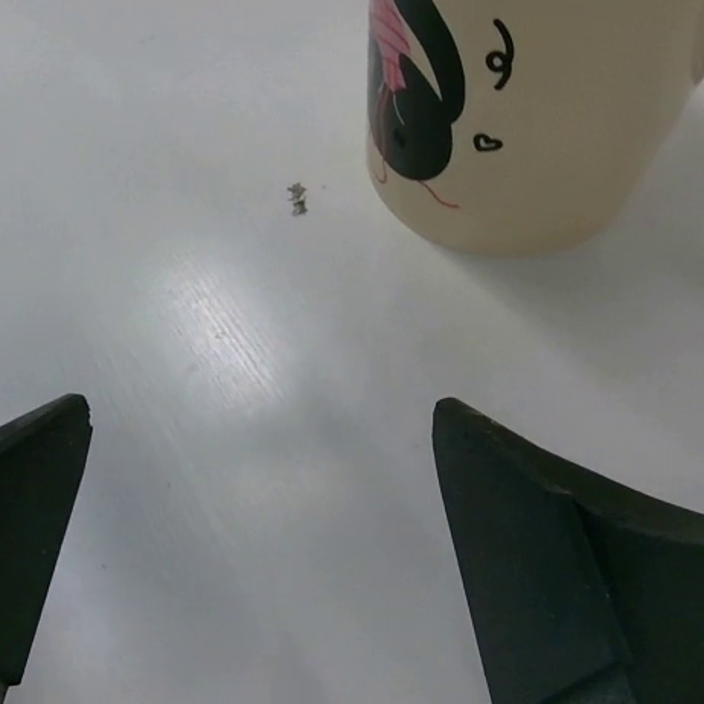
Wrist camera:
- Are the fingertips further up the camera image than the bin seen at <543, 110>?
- No.
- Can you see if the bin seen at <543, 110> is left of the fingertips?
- No.
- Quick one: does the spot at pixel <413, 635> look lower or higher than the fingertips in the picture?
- Lower.
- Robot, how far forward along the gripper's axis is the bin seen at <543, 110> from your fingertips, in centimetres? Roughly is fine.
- 20cm.
